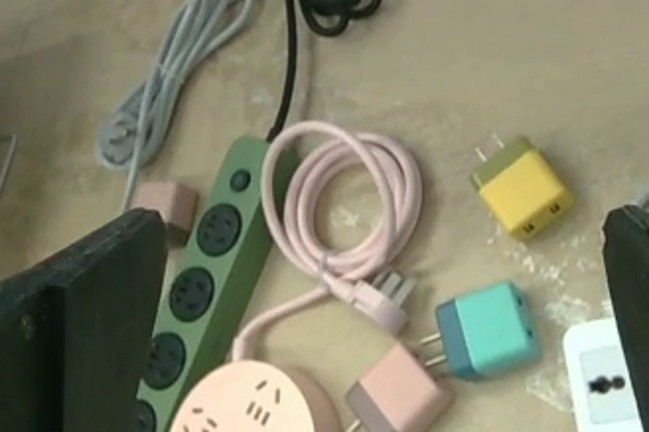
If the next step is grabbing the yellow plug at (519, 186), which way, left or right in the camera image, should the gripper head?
Right
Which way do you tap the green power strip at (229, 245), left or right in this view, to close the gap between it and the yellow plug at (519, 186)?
Right
